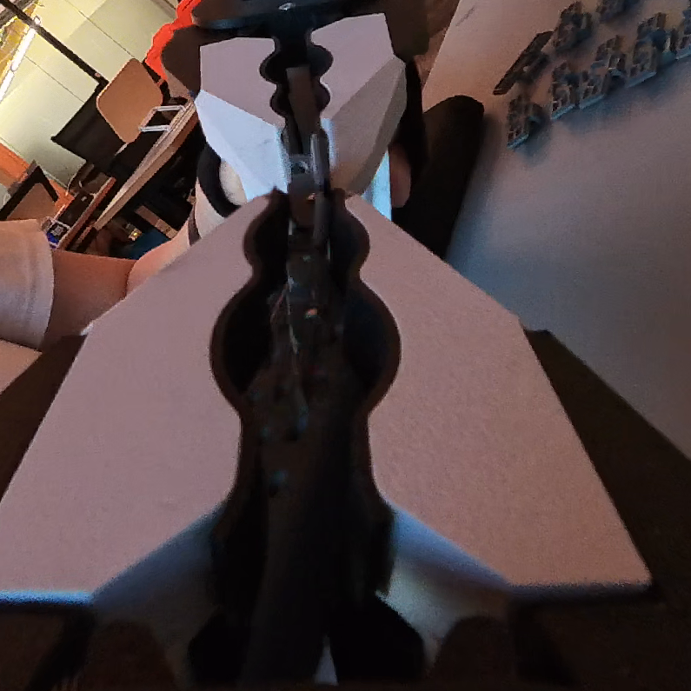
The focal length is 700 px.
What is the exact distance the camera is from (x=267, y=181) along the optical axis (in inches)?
6.51

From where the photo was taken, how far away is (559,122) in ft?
0.93

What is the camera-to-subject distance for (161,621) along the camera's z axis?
0.07 m

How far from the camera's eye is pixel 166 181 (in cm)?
280.3

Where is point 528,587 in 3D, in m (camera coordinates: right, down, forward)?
(0.016, 0.021, 0.069)

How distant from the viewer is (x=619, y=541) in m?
0.07

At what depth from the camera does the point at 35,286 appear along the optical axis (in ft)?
1.35

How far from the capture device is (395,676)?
18.6 centimetres

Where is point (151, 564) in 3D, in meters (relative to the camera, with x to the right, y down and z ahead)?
(-0.019, 0.020, 0.069)

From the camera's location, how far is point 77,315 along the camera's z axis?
0.44 m

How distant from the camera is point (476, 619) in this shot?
6.5 cm
